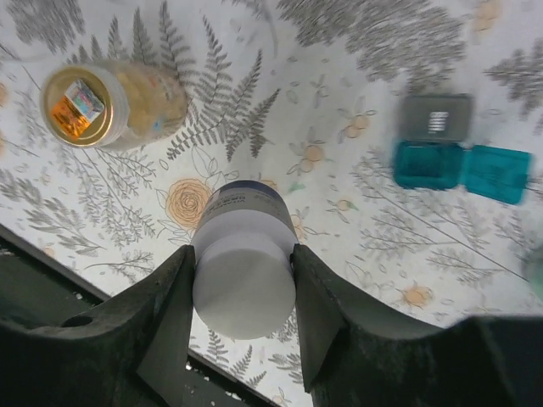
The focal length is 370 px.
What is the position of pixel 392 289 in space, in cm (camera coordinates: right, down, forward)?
(9.0, 6.5, 28.2)

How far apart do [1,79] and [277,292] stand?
276 millimetres

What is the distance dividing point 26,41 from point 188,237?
0.614 ft

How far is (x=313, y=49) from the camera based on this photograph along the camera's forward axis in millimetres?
242

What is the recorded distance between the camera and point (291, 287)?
13.4 cm

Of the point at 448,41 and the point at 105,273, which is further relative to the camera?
the point at 105,273

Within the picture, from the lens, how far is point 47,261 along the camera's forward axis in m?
0.303

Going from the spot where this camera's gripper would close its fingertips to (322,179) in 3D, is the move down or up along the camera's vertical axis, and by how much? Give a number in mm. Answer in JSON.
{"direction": "up", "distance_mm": 37}

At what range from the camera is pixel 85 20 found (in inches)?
9.76

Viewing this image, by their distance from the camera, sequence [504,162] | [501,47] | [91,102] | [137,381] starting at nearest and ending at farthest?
[137,381] < [91,102] < [504,162] < [501,47]

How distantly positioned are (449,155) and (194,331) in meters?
0.236

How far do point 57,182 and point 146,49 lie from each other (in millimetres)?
128

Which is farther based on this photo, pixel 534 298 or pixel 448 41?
pixel 534 298

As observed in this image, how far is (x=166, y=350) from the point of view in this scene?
87mm

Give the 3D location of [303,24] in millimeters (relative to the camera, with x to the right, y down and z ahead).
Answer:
(20, -115, 238)

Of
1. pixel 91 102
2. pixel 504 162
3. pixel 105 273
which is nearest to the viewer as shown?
pixel 91 102

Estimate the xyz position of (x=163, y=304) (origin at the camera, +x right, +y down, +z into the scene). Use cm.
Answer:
(-2.6, 2.4, 8.5)

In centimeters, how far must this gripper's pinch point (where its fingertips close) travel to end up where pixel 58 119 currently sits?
11.1

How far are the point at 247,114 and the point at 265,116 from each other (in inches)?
0.50

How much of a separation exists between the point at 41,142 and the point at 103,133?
145 mm

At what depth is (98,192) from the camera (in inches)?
11.09

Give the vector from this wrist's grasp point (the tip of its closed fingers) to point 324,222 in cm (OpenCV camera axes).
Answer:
(5.0, -0.6, 12.4)

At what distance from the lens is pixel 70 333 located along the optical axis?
58 millimetres

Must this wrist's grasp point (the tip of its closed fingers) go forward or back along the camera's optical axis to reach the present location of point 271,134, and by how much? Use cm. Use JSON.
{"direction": "forward", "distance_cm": 11.0}

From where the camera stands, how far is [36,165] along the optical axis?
11.02 inches

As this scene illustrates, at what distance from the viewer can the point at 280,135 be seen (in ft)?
0.847

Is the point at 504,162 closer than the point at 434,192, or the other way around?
the point at 504,162
